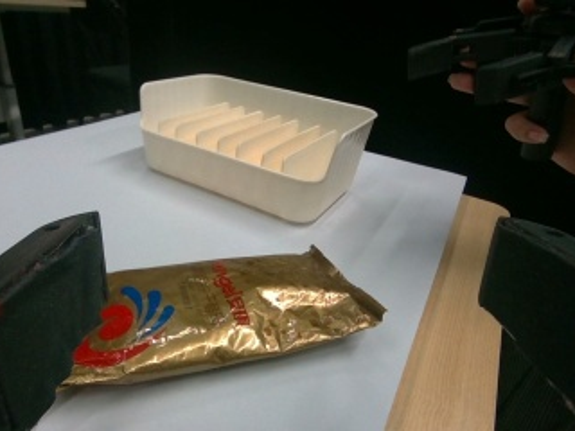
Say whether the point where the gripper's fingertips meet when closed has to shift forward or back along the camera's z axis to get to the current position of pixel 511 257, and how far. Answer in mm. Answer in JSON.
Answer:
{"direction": "back", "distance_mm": 28}

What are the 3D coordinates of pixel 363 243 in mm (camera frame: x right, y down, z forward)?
(69, 25, 362)

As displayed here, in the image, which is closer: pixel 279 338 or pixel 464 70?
pixel 279 338

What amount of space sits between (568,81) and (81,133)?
52.7 centimetres

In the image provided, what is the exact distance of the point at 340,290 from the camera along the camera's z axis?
26.3 cm

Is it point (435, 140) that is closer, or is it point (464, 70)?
point (464, 70)

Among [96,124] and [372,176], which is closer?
[372,176]

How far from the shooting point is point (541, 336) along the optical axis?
0.255 ft

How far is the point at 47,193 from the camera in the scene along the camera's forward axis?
362 millimetres

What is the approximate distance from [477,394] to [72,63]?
8.372 ft

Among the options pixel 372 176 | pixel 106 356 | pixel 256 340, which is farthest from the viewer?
pixel 372 176

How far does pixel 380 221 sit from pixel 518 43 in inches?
7.29

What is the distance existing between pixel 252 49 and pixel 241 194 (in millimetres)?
714

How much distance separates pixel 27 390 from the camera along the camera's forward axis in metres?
0.06

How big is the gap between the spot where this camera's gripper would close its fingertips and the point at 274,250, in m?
0.22

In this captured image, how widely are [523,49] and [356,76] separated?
0.53m

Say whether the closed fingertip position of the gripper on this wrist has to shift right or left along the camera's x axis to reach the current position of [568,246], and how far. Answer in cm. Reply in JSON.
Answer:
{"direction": "right", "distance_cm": 5.2}

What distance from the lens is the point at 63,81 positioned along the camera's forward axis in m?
2.16

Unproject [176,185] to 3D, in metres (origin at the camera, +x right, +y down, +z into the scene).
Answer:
(-0.119, -0.032, 0.411)

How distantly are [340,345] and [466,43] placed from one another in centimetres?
25.2

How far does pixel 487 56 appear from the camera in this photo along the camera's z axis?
318mm

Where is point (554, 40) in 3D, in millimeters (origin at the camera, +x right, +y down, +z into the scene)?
(183, -121, 282)

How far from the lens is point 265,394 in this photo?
0.21 m

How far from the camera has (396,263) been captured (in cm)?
34.2

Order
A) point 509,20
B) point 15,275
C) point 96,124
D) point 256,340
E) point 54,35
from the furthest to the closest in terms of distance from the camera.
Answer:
point 54,35 → point 96,124 → point 509,20 → point 256,340 → point 15,275

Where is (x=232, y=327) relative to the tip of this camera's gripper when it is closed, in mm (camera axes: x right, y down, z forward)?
(-32, 56, 104)

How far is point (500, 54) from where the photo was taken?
1.035ft
